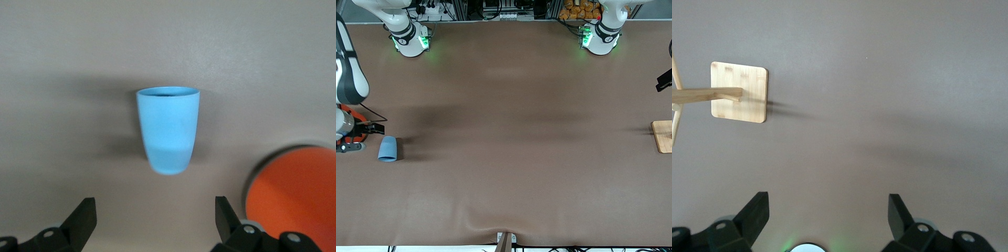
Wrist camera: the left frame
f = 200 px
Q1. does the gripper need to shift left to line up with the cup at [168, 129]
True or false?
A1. false

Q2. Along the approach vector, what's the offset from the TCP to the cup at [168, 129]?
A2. 90 millimetres

